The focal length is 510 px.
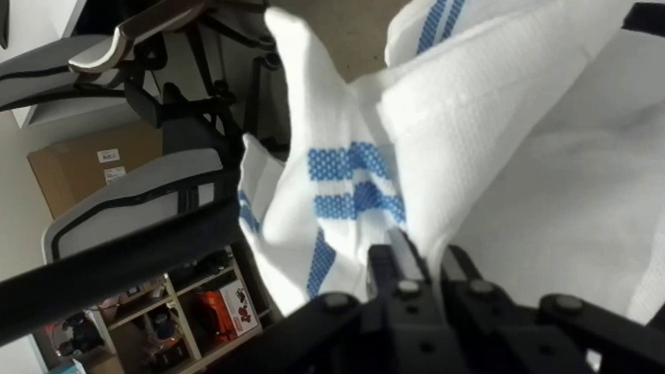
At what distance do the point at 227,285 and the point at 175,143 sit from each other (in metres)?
1.044

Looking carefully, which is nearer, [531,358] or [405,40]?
[531,358]

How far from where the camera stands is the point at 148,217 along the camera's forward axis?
1589 millimetres

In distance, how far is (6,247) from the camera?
222.9 centimetres

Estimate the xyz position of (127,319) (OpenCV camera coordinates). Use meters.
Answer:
(-0.914, 0.590, 2.217)

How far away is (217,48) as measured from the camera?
7.142 feet

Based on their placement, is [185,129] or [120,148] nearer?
[185,129]

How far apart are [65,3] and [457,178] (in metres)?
1.532

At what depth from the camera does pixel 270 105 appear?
206.6cm

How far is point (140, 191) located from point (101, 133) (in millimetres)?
1202

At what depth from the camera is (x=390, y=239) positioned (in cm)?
16.5

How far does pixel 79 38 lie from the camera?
1.495m

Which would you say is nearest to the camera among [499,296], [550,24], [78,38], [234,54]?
[499,296]

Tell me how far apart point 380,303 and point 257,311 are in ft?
8.603

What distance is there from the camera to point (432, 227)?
0.157 meters

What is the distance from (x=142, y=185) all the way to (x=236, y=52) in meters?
0.838

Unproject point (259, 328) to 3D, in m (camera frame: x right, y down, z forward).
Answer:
(-0.380, 0.742, 2.612)

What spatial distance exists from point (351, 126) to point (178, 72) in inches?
87.22

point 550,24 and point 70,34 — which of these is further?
point 70,34

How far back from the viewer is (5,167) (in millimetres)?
2263

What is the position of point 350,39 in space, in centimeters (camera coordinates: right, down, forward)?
(5.6, -46.4, 162.3)

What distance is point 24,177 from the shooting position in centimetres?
230.8

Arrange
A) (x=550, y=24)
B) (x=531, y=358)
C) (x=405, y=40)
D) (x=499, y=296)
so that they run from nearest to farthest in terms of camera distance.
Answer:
(x=531, y=358)
(x=499, y=296)
(x=550, y=24)
(x=405, y=40)
